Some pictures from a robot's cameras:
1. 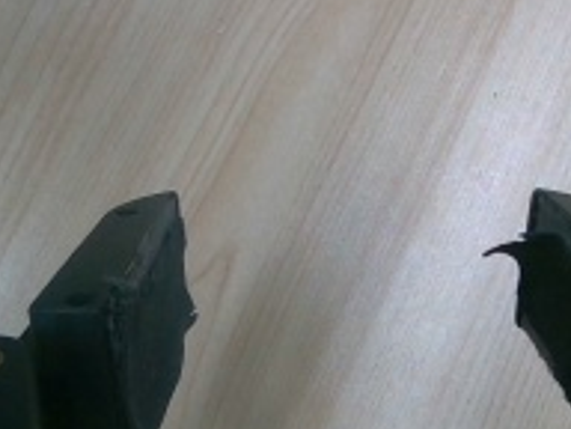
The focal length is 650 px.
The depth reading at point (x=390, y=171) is 0.174 meters.
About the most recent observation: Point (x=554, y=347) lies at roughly 0.092 meters from the camera.
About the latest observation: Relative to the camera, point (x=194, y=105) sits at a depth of 0.170 meters.
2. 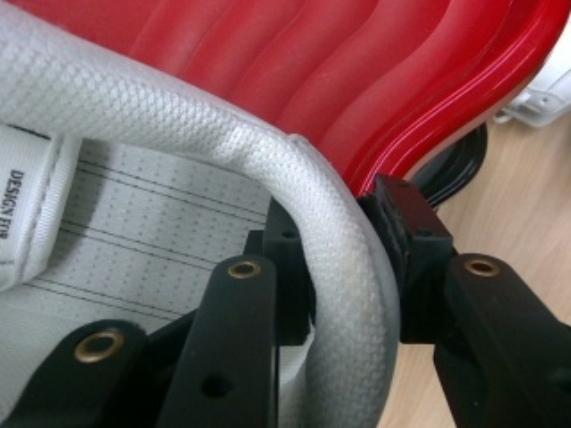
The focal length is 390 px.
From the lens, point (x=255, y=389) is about 0.051 meters away.
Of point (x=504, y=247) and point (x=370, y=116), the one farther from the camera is point (x=504, y=247).
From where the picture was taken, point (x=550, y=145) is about 0.398 meters away.
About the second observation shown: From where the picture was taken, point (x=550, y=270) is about 0.386 meters away.
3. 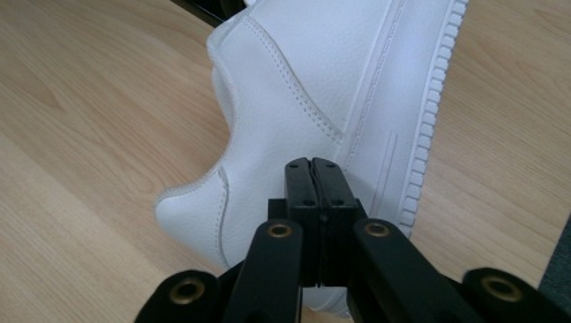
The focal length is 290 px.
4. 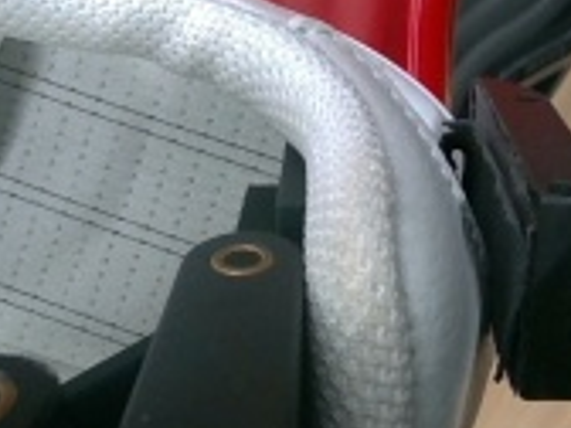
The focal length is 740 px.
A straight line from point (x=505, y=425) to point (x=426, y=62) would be 0.349 meters long.
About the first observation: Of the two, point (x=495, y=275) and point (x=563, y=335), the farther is point (x=495, y=275).
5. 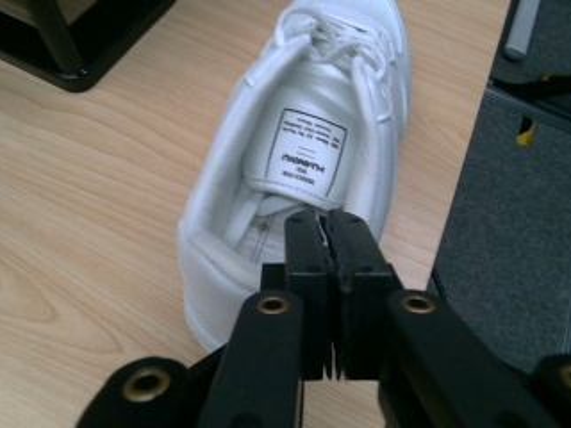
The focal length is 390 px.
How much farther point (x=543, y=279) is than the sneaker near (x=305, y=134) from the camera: 0.780 meters.
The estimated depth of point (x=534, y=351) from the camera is 0.898 meters.
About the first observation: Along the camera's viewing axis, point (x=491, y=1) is 0.184 meters out.
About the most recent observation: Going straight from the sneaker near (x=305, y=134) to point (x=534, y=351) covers 0.982 meters.
